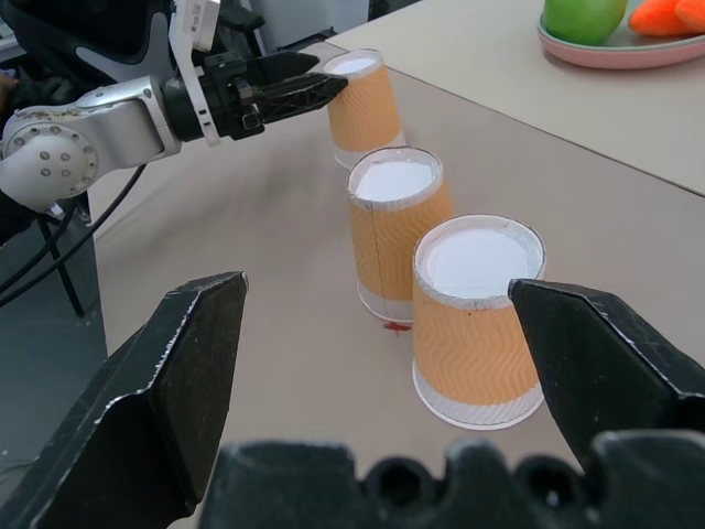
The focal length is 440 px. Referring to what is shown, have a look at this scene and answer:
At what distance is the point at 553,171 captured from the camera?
35.1 cm

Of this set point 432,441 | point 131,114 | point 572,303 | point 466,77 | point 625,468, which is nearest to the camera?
point 625,468

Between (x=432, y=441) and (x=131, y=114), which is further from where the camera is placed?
(x=131, y=114)

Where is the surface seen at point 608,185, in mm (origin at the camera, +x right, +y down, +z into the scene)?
(196, -59, 324)

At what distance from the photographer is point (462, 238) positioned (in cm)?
19.6

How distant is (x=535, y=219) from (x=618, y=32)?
0.958ft

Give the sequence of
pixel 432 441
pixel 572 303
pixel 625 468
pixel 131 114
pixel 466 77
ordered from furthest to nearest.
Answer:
pixel 466 77 → pixel 131 114 → pixel 432 441 → pixel 572 303 → pixel 625 468

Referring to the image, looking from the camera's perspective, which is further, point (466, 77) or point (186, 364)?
point (466, 77)

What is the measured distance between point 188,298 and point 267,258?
0.885 feet

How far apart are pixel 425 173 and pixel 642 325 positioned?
0.584ft

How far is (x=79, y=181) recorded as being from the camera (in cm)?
32.2

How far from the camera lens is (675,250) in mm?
267

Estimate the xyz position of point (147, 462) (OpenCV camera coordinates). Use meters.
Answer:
(-0.028, 0.028, 0.061)

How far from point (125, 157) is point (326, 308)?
197 mm

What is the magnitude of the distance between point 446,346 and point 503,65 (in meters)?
0.451

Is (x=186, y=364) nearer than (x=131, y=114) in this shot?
Yes

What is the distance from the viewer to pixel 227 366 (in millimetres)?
87

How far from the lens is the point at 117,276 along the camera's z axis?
1.197ft

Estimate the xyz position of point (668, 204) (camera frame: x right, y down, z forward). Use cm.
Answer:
(22.1, -4.2, 29.8)

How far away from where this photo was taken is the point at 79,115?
30.8 centimetres

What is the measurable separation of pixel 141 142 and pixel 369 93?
18.5 cm

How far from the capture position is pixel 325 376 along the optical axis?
25.2 cm

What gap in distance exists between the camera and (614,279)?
0.261 meters
